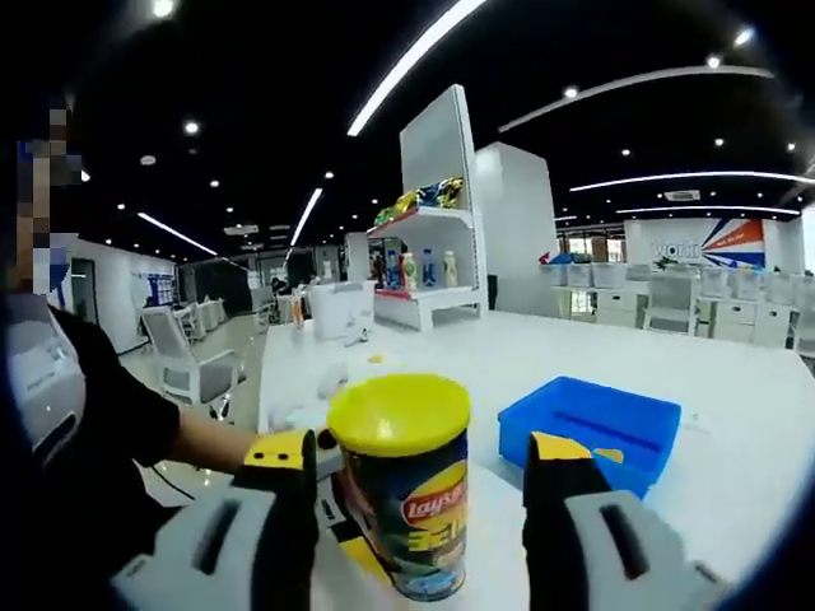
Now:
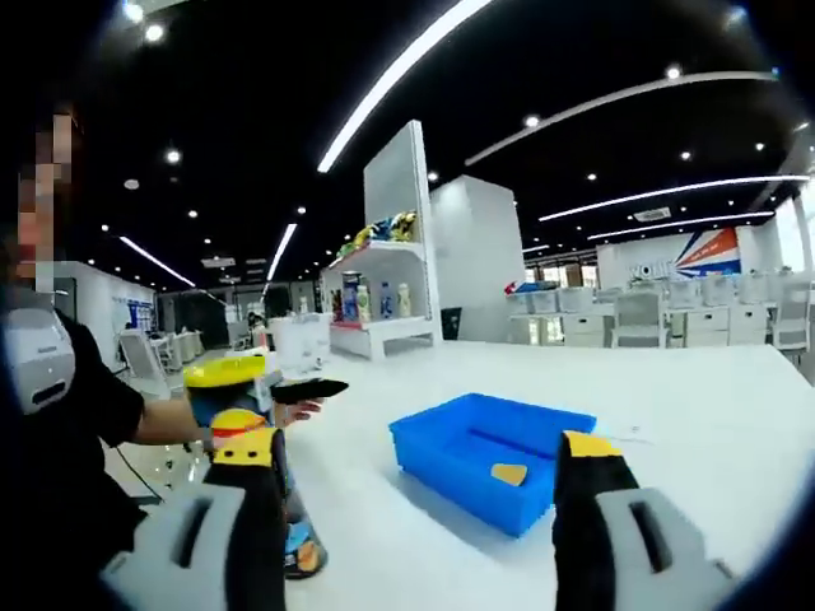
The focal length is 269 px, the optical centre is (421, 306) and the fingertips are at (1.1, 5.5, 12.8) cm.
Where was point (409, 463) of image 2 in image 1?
[509, 451]
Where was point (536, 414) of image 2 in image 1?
[627, 400]
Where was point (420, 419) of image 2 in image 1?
[524, 405]
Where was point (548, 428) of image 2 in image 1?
[640, 414]
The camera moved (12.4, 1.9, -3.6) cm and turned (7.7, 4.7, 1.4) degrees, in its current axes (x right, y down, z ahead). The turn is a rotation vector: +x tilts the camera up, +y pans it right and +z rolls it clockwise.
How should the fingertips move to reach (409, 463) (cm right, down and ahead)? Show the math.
Same point in image 1: (509, 451)
Lens distortion: too large to triangulate
Depth by eye: about 31.4 cm
Right of the camera: about -1.7 cm
Down from the camera: about 21.1 cm
Offset = (right, down, depth) - fingertips = (-1.7, 21.1, 31.4) - (1.1, 5.5, 12.8) = (-2.8, 15.6, 18.6) cm
Would the fingertips close on that exact spot? no
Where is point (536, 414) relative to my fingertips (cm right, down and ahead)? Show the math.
Same point in image 1: (627, 400)
Lens distortion: too large to triangulate
Depth by eye: about 32.8 cm
Right of the camera: about 16.0 cm
Down from the camera: about 15.1 cm
Offset = (right, down, depth) - fingertips = (16.0, 15.1, 32.8) - (1.1, 5.5, 12.8) = (14.9, 9.6, 20.0) cm
Would the fingertips close on that exact spot? no
